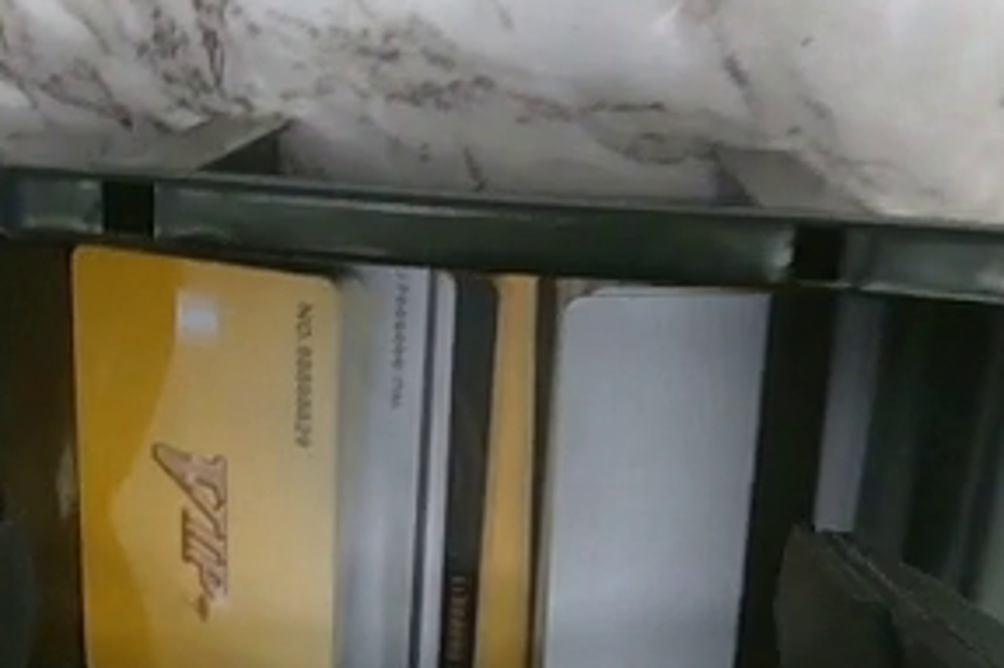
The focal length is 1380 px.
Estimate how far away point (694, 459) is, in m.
0.242
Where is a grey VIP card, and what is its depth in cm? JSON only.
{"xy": [655, 368], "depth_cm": 23.8}
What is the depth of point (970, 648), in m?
0.104
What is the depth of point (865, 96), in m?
0.243
